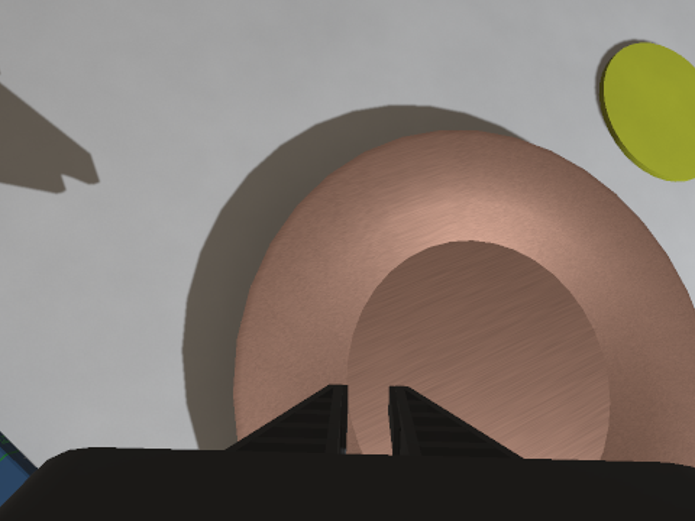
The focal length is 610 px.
<question>Compute the depth of the plate located at (x=481, y=307) in camera coordinates.</question>
<answer>11.9 inches</answer>
<question>Does the camera see point (x=173, y=109) from a shorter distance than the coaster located at (x=660, y=112)?</question>
<answer>yes</answer>
<question>What is the depth value of point (x=336, y=371)?</question>
<answer>10.6 inches</answer>
<question>Give me the direct distance from point (x=371, y=87) to the coaster located at (x=660, y=112).</question>
<answer>7.4 inches</answer>
<question>What is the depth value of point (x=687, y=439)?</question>
<answer>12.0 inches</answer>
<question>Nearer to camera: point (x=371, y=87), or point (x=252, y=304)?</question>
<answer>point (x=252, y=304)</answer>
